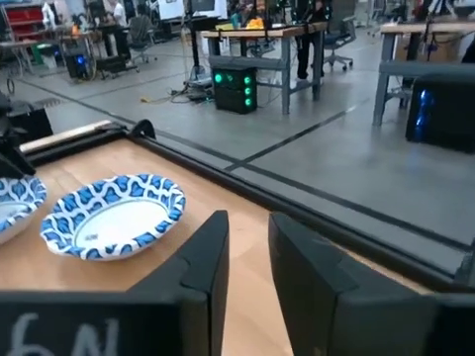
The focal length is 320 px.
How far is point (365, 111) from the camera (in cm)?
368.2
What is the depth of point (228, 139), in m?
3.26
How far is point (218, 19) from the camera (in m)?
4.15
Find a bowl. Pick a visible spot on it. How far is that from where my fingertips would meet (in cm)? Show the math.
Where the fingertips would meet: pixel (244, 232), depth ≈ 10.9 cm
Bowl: pixel (112, 218), depth ≈ 46.7 cm
Ahead = object depth − fingertip depth = 46.7 − 10.9 = 35.8 cm
Right of the fingertips ≈ -15.8 cm
Down from the fingertips ≈ 4.0 cm
Total distance = √(ahead² + right² + down²) = √(35.8² + (-15.8)² + 4.0²) = 39.3 cm
